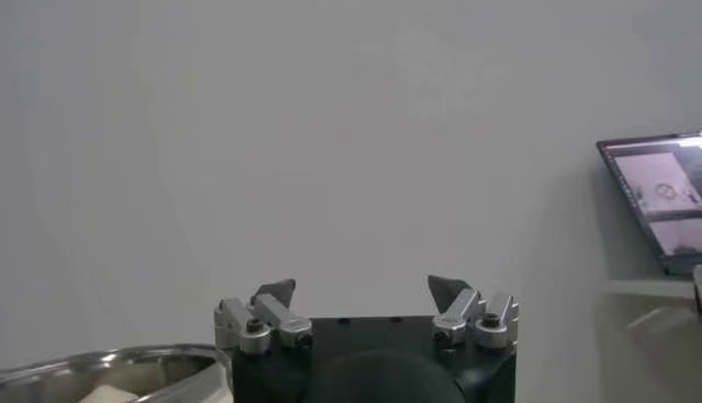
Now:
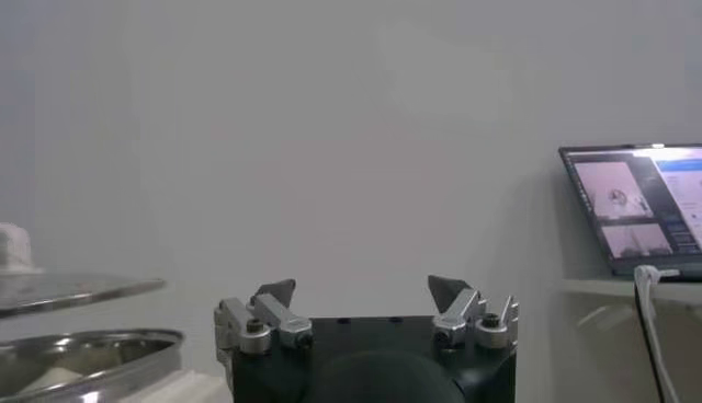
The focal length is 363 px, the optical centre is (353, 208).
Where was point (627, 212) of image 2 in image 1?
[677, 207]
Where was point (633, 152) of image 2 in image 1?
[679, 142]
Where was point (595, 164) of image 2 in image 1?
[637, 157]
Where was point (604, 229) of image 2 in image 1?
[653, 225]
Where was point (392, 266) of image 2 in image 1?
[426, 272]
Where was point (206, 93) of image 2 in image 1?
[233, 107]
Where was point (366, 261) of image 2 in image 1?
[399, 267]
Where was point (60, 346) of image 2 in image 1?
[106, 362]
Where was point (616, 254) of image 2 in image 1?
[669, 252]
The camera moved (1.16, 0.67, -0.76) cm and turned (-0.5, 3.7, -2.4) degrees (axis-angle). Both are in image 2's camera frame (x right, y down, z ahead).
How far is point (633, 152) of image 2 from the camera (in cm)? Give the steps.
In image 1: (679, 142)
Lens distortion: small
Corrected for the turn = (679, 142) rotated by (0.5, -3.7, 2.4) degrees = (642, 155)
Parallax in x = 642 − 633 = 9 px, too small to triangulate
Depth ≈ 67.3 cm
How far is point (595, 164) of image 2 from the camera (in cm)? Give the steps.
In image 1: (637, 157)
Lens distortion: small
Corrected for the turn = (637, 157) rotated by (0.5, -3.7, 2.4) degrees = (603, 167)
Parallax in x = 603 − 595 = 8 px, too small to triangulate
Depth ≈ 65.6 cm
